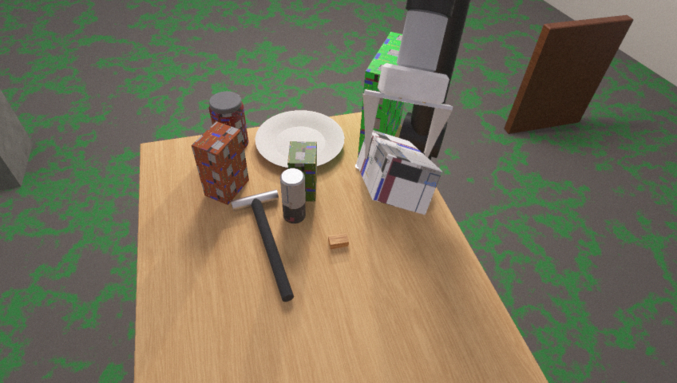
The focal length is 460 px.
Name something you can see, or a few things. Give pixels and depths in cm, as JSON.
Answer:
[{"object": "plate", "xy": [298, 130], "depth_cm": 128.4}, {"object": "can", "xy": [293, 195], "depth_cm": 98.5}, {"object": "box", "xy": [398, 173], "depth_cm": 57.9}]

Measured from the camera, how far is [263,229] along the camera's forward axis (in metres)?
1.01

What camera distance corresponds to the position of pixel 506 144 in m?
2.40

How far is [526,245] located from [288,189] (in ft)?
4.46

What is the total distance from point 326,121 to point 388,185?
742 mm

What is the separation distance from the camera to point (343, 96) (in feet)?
8.66

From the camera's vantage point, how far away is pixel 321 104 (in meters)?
2.58

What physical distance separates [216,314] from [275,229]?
0.24 m

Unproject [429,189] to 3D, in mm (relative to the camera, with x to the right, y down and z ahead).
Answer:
(117, -3, 589)

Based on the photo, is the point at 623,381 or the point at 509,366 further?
the point at 623,381

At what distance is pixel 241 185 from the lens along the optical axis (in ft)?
3.68

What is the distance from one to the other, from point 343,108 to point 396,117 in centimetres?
137.6

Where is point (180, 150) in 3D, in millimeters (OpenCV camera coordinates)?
(-421, -110, 1217)

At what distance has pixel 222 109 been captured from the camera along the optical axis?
1109 mm

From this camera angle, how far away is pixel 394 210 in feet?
3.61

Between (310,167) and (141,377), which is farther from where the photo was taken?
(310,167)

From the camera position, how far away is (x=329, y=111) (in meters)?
2.54

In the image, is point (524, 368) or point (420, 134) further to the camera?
point (420, 134)
